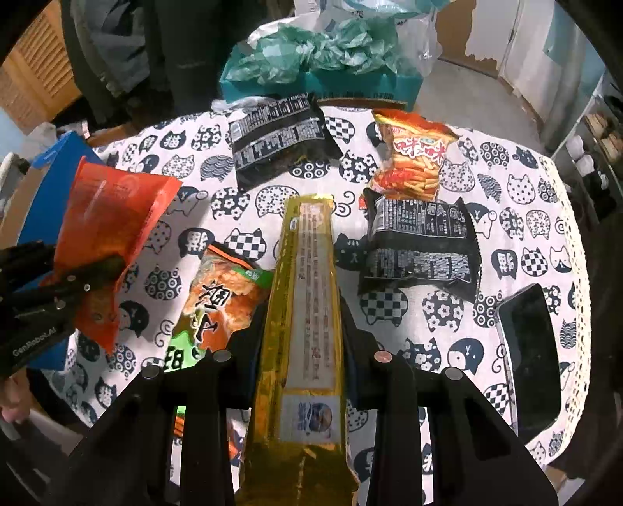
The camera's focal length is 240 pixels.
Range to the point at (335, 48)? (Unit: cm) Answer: 25.0 cm
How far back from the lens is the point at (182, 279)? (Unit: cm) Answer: 20.2 cm
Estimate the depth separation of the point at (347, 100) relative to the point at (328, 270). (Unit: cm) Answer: 22.7 cm
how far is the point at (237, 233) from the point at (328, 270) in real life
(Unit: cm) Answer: 12.6 cm
